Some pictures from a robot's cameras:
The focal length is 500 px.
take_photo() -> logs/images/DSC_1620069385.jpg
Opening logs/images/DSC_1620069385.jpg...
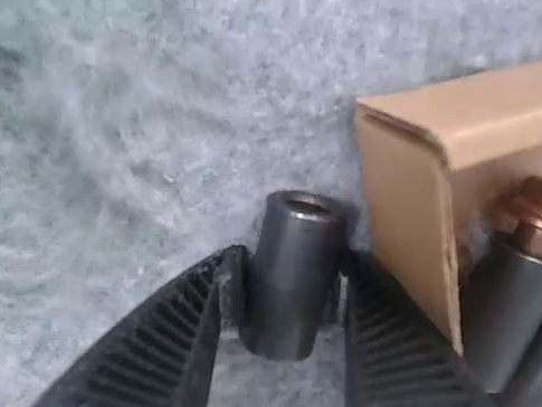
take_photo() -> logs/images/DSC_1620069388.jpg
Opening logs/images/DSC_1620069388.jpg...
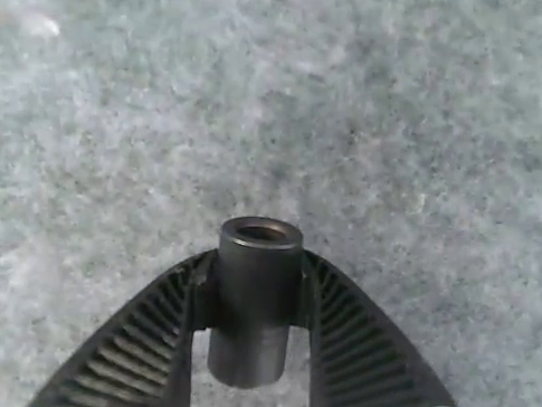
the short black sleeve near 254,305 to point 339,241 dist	3.2 cm
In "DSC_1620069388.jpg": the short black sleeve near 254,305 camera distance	10.6 cm
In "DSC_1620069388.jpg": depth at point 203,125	12.1 cm
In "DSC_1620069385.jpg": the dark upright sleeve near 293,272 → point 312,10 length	5.3 cm
